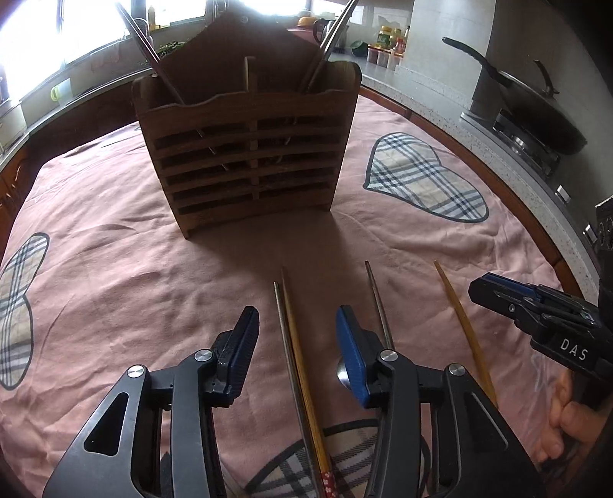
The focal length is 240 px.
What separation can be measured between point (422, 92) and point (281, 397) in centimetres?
74.3

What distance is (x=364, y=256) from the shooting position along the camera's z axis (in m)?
0.193

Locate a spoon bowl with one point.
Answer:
(343,374)

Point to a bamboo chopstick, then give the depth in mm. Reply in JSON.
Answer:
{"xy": [298, 358], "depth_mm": 135}

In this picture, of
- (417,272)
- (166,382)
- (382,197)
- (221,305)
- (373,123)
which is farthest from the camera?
(373,123)

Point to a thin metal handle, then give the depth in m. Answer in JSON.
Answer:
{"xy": [379, 307], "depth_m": 0.163}

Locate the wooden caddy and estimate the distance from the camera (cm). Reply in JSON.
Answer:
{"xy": [245, 153], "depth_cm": 15.0}

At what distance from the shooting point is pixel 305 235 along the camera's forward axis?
20.1 centimetres

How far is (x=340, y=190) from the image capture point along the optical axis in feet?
0.799

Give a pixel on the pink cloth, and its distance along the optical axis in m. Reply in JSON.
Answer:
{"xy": [115, 267], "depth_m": 0.163}

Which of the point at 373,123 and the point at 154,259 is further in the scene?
the point at 373,123

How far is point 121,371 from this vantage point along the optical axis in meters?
0.115

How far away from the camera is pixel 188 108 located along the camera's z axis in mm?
111

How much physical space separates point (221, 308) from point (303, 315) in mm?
57

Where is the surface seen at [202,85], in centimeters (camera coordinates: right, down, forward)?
(-7.2, -12.9, 14.0)

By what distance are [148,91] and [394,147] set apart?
0.328 m

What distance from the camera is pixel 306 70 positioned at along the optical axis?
0.511ft

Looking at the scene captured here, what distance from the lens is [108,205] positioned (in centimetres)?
20.9

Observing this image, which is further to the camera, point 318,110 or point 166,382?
point 318,110

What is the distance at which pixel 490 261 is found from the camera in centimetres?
19.5

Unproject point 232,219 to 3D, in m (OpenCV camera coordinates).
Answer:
(-0.054, -0.028, 0.200)

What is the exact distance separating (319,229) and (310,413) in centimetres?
14.8
